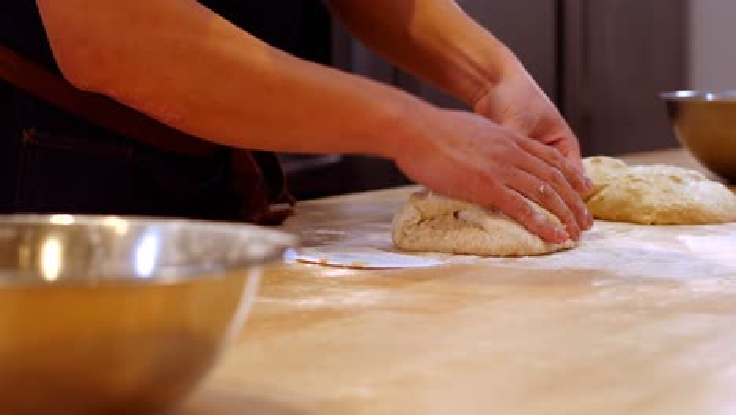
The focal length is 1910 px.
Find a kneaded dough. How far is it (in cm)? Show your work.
Location: (464, 230)
Edge pixels: (393, 219), (574, 246)
Size in the image = √((574 − 393)² + (246 − 219)²) = 183 px
True size ≈ 16.5 cm
Depth = focal length × true size / size in the image = 1910 × 16.5 / 183 = 172.2 cm
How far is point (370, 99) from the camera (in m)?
1.621
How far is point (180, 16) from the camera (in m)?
1.561
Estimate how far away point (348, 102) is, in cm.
161.2
